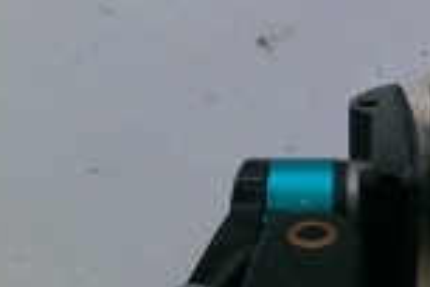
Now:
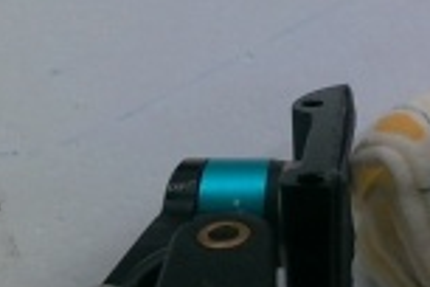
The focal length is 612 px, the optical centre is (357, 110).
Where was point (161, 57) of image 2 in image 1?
[9, 75]
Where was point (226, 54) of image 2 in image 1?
[58, 64]
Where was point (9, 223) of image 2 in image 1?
out of view
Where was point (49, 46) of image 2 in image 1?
out of view
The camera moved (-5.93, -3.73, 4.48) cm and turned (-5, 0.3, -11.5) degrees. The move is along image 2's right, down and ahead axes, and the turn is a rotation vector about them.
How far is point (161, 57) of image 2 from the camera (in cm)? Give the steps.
Same point in image 1: (9, 75)
Lens distortion: small
Corrected for the turn = (9, 75) rotated by (5, -0.3, 11.5) degrees = (20, -49)
Shift in x = 20 - 161 = -141 px
Pixels from centre = 20 - 357 = -337 px
Depth = (focal length * move right - pixels from centre * move ahead) / shift = (612 * (-5.93) - (-337) * 4.48) / (-141) = (-3629.16 - (-1509.76)) / (-141) = -2119.4 / (-141) = 15.0 cm
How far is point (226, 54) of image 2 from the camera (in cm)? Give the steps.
Same point in image 1: (58, 64)
Lens distortion: small
Corrected for the turn = (58, 64) rotated by (5, -0.3, 11.5) degrees = (70, -50)
Shift in x = 70 - 226 = -156 px
Pixels from centre = 70 - 357 = -287 px
Depth = (focal length * move right - pixels from centre * move ahead) / shift = (612 * (-5.93) - (-287) * 4.48) / (-156) = (-3629.16 - (-1285.76)) / (-156) = -2343.4 / (-156) = 15.0 cm
